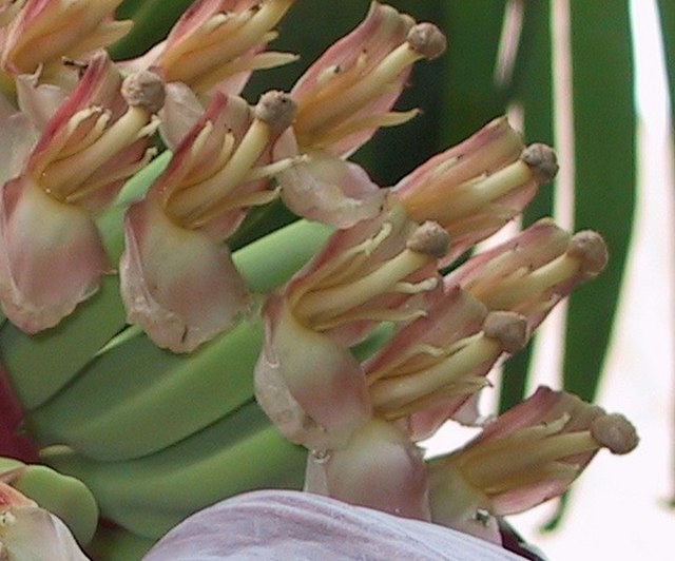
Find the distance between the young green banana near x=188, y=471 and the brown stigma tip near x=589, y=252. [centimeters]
12.7 centimeters
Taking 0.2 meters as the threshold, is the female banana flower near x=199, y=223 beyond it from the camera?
Yes
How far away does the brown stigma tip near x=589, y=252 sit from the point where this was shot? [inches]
22.3 inches
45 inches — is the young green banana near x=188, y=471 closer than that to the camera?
Yes
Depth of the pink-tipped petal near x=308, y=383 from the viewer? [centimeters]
52.7 centimeters
